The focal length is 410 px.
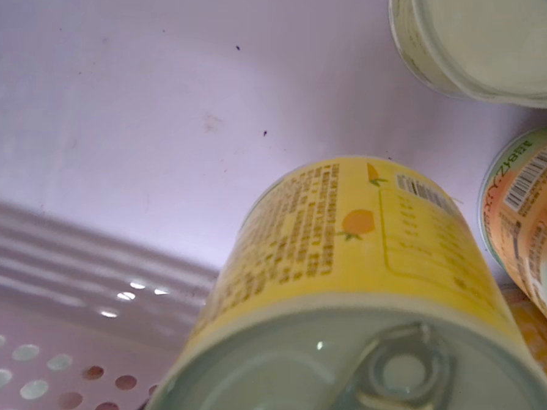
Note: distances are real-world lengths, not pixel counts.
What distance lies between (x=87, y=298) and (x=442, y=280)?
20.0cm

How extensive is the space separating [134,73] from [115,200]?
0.06m

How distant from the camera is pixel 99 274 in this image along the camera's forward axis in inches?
8.72

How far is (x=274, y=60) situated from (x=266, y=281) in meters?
0.13

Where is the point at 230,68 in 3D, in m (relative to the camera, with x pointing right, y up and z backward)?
(-0.018, 0.057, -0.185)

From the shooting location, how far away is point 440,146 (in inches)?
7.06

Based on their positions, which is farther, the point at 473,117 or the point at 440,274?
the point at 473,117

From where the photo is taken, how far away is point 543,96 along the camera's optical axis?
11.3 cm

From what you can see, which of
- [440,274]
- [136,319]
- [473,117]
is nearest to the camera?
[440,274]

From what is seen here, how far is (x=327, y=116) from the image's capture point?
184mm

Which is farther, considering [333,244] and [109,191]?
[109,191]

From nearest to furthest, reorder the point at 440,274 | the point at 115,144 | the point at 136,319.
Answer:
the point at 440,274, the point at 115,144, the point at 136,319

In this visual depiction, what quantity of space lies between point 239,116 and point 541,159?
12.7cm

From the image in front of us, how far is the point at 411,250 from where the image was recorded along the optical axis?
7.3 centimetres

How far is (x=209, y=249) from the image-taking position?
0.21m

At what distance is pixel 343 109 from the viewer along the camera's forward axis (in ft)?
0.60

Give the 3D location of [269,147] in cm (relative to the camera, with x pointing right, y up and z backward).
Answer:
(0.0, 2.5, -19.2)

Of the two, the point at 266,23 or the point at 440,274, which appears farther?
the point at 266,23

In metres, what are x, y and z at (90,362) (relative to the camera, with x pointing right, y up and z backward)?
(-0.080, -0.065, -0.213)

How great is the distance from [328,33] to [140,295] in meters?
0.15

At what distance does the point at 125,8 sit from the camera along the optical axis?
186 mm

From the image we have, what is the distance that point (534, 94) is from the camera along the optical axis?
4.47 inches

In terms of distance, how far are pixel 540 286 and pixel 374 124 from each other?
93 millimetres
